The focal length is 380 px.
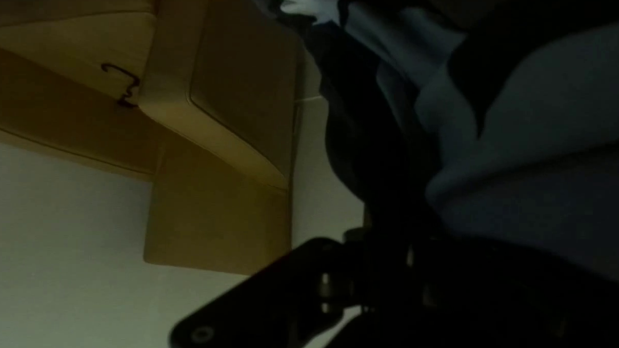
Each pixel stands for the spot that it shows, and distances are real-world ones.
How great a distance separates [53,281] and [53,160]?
35.1cm

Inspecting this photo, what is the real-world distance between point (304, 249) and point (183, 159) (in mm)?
1248

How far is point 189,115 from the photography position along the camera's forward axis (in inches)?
27.26

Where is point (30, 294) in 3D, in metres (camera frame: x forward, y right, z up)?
(1.046, -0.770, -0.333)

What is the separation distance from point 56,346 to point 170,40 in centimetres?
98.0

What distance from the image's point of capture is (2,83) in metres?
0.932

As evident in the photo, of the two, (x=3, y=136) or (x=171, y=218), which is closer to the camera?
(x=3, y=136)

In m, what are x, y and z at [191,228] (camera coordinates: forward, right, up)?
(1.237, -0.388, -0.179)

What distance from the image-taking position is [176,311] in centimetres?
130.1

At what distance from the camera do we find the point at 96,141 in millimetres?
1148

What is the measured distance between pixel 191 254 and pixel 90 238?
31.1 centimetres

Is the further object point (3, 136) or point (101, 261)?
point (101, 261)

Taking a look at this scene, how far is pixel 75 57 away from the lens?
35.79 inches

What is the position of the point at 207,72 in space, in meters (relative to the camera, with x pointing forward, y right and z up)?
(0.690, -0.185, 0.186)

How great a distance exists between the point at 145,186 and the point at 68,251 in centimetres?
32.6

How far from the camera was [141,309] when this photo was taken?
1.316 metres

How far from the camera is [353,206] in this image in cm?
115.9

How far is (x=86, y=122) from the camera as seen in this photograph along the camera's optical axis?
1.122 m

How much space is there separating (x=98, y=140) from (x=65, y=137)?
96 mm

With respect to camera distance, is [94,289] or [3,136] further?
[94,289]

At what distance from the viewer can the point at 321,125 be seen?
128.6 cm
